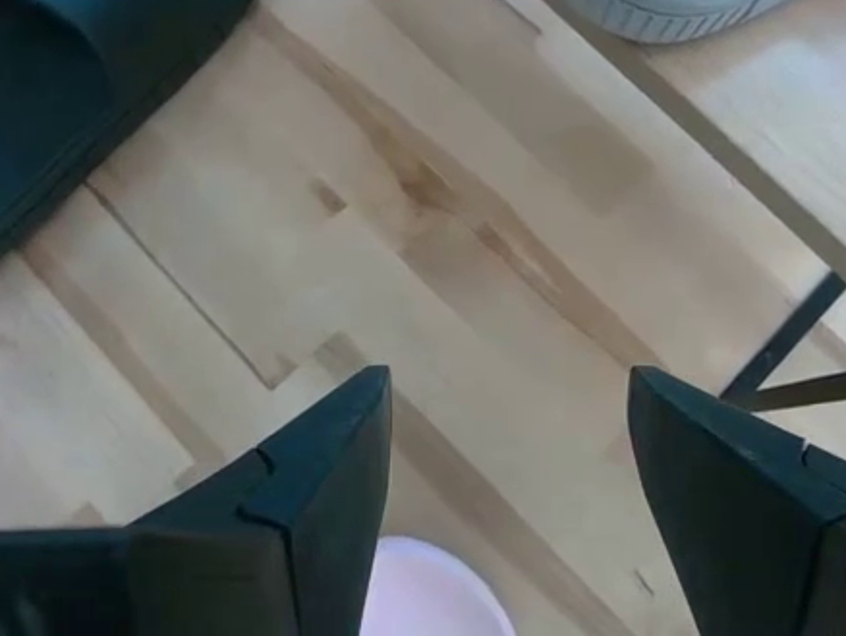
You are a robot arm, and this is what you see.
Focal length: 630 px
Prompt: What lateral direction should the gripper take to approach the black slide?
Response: left

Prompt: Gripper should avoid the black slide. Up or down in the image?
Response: down

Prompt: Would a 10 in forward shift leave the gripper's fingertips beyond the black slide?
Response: yes

